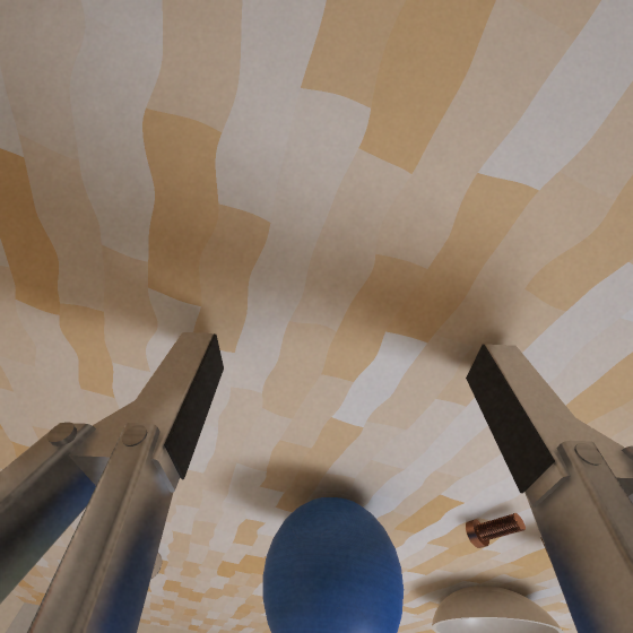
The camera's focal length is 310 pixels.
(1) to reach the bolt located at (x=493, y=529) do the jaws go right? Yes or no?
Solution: Yes
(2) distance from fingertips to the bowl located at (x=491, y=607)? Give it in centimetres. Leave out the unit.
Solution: 25.2
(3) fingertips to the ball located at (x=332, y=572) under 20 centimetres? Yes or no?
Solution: Yes
